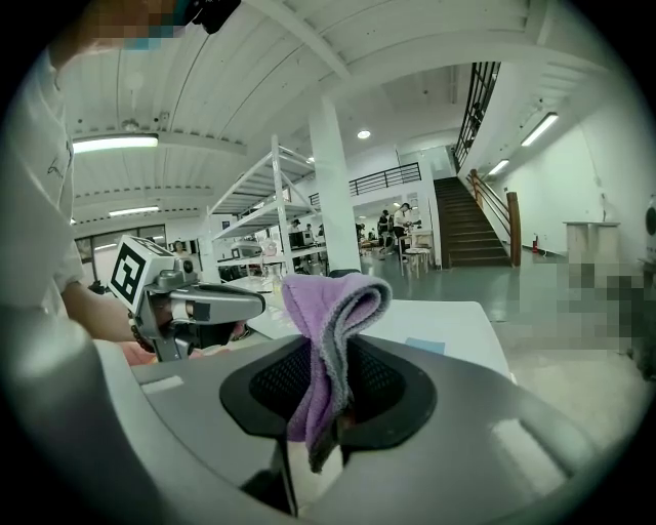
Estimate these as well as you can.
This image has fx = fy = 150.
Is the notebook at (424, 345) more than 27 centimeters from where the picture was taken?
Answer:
Yes.
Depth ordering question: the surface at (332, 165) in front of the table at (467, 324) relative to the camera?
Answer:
No.
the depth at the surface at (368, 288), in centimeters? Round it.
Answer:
Estimated at 9 centimeters.
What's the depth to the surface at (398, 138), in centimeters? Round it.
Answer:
554 centimeters.
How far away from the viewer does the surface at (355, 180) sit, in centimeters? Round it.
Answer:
Maybe 661 centimeters.
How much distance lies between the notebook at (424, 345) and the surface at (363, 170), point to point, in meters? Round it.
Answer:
Roughly 7.49 meters.
